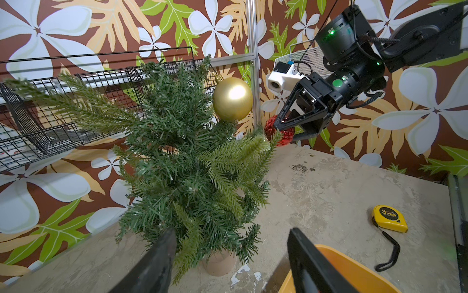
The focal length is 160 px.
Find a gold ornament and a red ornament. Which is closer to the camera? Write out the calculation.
Gold ornament: at (233, 100), depth: about 21.3 cm
Red ornament: at (288, 133), depth: about 29.3 cm
Depths: 21.3 < 29.3
Answer: gold ornament
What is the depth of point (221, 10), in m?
0.66
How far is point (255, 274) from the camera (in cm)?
34.6
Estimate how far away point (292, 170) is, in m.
0.62
